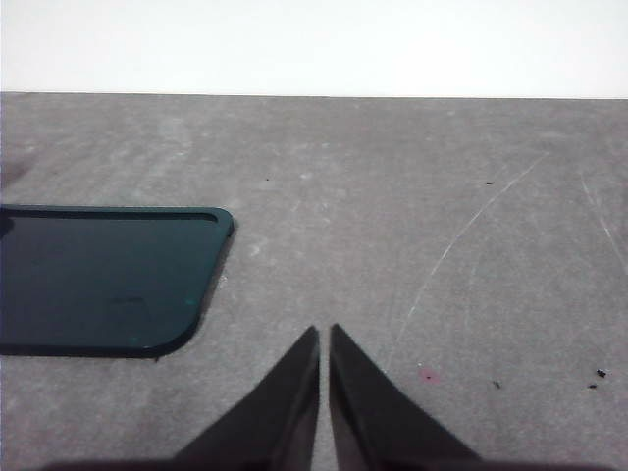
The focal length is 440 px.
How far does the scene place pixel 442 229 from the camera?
37.9 centimetres

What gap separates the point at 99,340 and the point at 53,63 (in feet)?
1.932

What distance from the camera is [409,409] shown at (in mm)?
79

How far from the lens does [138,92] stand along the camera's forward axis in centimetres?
69.4

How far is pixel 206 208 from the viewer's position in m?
0.392

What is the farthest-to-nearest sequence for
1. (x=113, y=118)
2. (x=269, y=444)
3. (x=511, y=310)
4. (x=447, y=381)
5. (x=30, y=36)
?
(x=30, y=36) > (x=113, y=118) > (x=511, y=310) > (x=447, y=381) > (x=269, y=444)

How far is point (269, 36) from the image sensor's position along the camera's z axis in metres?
0.635

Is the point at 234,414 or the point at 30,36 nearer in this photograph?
the point at 234,414

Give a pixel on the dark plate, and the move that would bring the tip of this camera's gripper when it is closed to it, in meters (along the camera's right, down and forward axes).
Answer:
(103,278), offset (-0.158, 0.002, 0.196)

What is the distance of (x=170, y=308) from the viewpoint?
293 mm

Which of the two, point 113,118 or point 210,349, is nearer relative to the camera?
point 210,349

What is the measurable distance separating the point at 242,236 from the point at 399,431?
309 millimetres

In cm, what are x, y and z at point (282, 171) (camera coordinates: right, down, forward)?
(-4.2, -6.8, 47.4)

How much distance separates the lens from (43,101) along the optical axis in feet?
2.194

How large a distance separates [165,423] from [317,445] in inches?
3.11

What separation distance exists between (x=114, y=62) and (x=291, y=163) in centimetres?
37.8

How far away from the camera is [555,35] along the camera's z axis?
613 millimetres

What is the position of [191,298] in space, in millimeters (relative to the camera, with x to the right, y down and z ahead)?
(-87, 43, 298)
